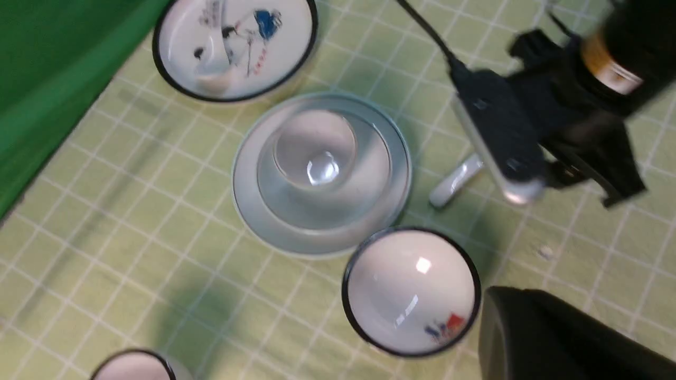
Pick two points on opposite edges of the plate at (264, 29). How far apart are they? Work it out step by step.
Physical size ≈ 17.6 cm
Edges: (152, 51), (310, 51)
Size in pixels = 310 - 152 = 158 px
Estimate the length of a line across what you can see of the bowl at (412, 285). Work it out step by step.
Physical size ≈ 10.4 cm
Edges: (411, 227), (411, 357)
Size in pixels = 357 - 227 = 130 px
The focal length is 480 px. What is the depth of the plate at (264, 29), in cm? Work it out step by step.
Distance from the camera = focal length × physical size / size in pixels = 480 × 17.6 / 158 = 53.5 cm
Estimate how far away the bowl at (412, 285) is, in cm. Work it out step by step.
Distance from the camera = focal length × physical size / size in pixels = 480 × 10.4 / 130 = 38.4 cm
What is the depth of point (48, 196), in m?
0.514
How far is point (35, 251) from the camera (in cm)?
49.7
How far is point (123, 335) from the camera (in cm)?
45.9
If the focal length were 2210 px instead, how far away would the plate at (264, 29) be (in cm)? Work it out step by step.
Distance from the camera = focal length × physical size / size in pixels = 2210 × 17.6 / 158 = 246.2 cm
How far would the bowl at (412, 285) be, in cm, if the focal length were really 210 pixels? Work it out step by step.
Distance from the camera = focal length × physical size / size in pixels = 210 × 10.4 / 130 = 16.8 cm
